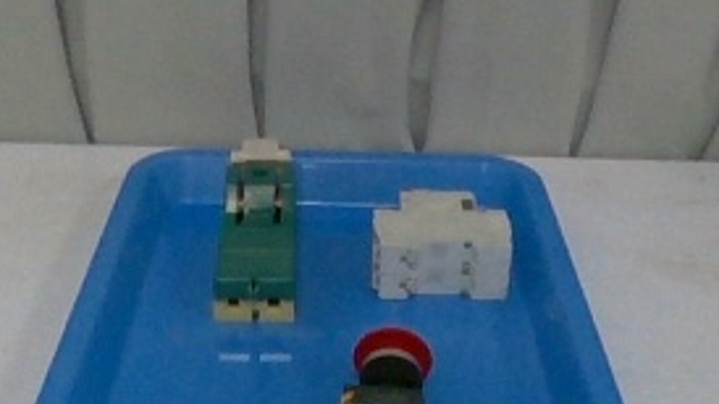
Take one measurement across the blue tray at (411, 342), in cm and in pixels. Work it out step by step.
Actual span ~ 26.1 cm
Opposite edges: (64, 336), (601, 346)
Apparent span = sqrt((601 - 64)**2 + (346 - 336)**2) = 537 px
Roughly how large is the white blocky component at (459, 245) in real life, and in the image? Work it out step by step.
Actual span ~ 7.5 cm
Opposite edges: (373, 245), (510, 245)
Apparent span = 510 - 373 = 137 px
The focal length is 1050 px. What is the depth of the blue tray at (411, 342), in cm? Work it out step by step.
Distance = focal length * actual span / apparent span = 1050 * 26.1 / 537 = 51.0 cm
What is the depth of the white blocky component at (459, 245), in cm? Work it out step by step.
Distance = focal length * actual span / apparent span = 1050 * 7.5 / 137 = 57.5 cm
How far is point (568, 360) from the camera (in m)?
0.515
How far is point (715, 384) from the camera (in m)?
0.538
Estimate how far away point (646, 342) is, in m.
0.569
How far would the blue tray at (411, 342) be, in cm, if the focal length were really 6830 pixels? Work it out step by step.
Distance = focal length * actual span / apparent span = 6830 * 26.1 / 537 = 332.0 cm
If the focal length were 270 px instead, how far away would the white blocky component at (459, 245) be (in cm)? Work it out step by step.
Distance = focal length * actual span / apparent span = 270 * 7.5 / 137 = 14.8 cm
